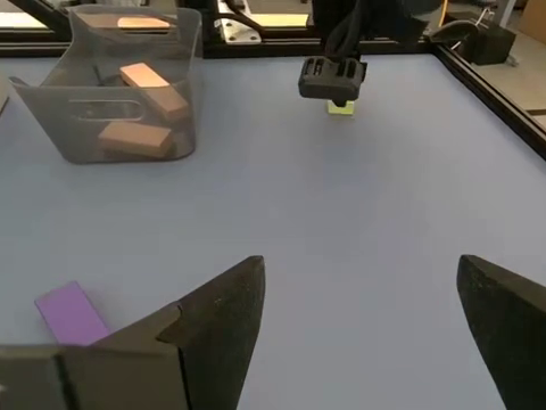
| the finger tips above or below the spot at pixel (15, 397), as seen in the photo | above |
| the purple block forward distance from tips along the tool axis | 8.2 centimeters |
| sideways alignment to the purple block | 15.9 centimeters to the left |
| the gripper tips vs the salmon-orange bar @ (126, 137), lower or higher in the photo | lower |
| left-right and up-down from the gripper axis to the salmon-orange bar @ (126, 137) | 18.4 centimeters to the left; 0.1 centimeters up |
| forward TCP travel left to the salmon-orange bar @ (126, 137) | 22.4 centimeters |
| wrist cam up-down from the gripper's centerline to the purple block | 8.6 centimeters down |
